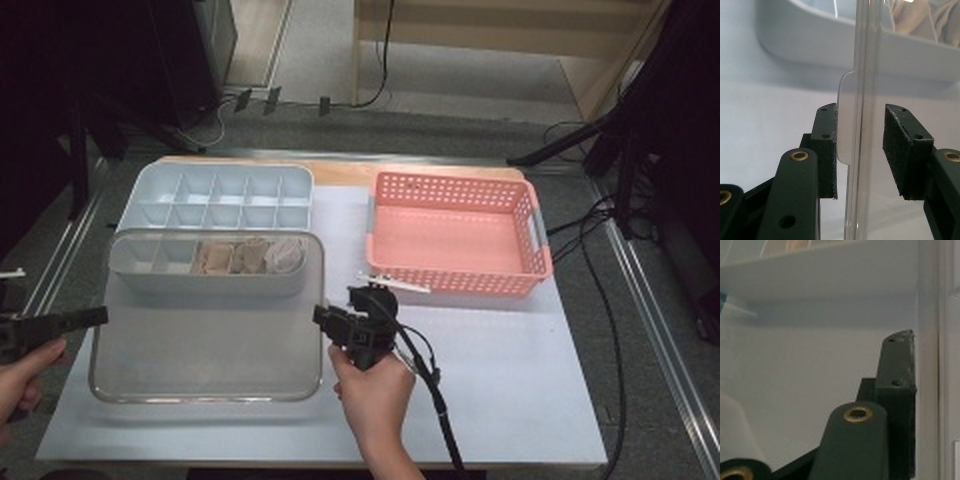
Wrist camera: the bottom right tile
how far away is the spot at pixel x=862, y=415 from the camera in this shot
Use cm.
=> 7.4
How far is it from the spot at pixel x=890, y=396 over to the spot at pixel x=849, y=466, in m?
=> 0.020
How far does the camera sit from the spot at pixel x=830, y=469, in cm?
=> 5.9
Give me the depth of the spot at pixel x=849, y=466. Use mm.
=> 60
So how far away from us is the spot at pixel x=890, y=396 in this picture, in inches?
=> 2.9
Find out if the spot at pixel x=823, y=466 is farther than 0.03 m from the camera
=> Yes.
